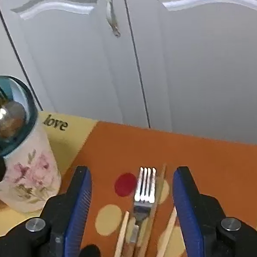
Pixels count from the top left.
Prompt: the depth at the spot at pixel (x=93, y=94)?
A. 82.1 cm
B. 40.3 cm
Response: A. 82.1 cm

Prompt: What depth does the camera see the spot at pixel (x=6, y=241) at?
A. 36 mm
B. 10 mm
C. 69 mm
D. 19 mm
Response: C. 69 mm

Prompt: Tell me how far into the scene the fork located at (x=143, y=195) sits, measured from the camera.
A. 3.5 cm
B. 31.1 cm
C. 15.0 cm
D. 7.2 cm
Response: B. 31.1 cm

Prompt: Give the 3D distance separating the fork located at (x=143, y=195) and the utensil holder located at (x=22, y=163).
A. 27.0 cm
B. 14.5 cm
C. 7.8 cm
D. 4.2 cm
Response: B. 14.5 cm

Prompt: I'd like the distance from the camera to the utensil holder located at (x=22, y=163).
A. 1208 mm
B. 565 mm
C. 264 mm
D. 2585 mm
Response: C. 264 mm

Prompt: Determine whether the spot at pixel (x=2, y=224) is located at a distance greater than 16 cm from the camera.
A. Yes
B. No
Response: A. Yes

